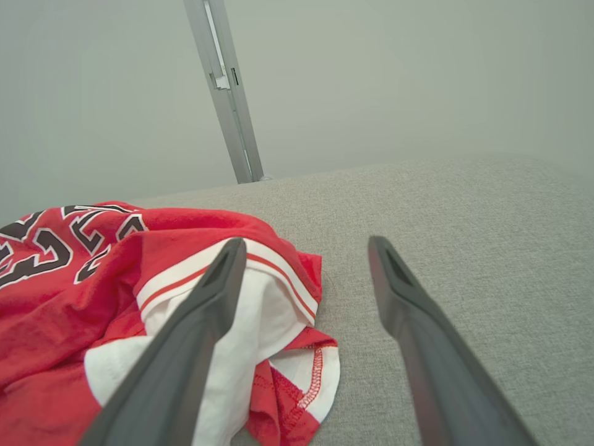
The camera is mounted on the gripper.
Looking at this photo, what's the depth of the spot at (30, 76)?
66.5cm
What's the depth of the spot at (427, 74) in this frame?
65.2cm
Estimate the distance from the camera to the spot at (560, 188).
33.8cm
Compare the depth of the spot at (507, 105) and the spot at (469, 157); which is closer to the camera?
the spot at (469, 157)
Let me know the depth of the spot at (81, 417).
15.5cm
